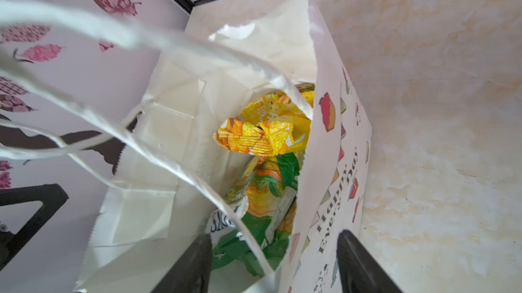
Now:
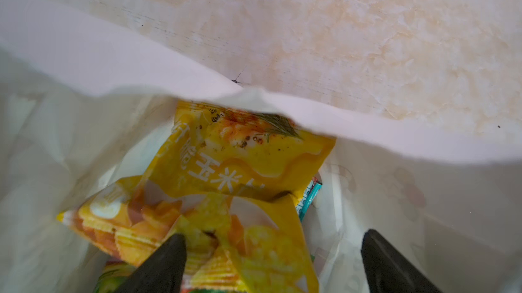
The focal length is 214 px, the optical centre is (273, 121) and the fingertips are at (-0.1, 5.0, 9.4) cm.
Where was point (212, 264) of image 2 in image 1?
[261, 143]
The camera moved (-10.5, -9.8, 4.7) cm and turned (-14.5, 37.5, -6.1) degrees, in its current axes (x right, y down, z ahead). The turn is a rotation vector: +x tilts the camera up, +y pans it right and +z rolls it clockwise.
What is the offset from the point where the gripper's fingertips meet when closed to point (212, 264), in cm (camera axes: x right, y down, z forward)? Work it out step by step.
Match in image 1: (261, 143)
Lens distortion: small
Without the rotation = (261, 143) rotated by (14.5, -37.5, 6.1) degrees = (87, 73)
Parallax in y = 73 - 264 = -191 px
Pixels from centre = 73 - 121 = -48 px
Depth = (focal length × move down - pixels from centre × move ahead) / parallax = (214 × (-9.8) - (-48) × 4.7) / (-191) = (-2097.2 - (-225.6)) / (-191) = -1871.6 / (-191) = 9.8 cm
Right of the camera ≈ -2.8 cm
Down from the camera ≈ 6.2 cm
From the fingertips = (right, down, depth) - fingertips = (-2.8, 6.2, 9.8) - (-0.1, 5.0, 9.4) = (-2.7, 1.2, 0.4) cm
Is that point where the fingertips would close? maybe
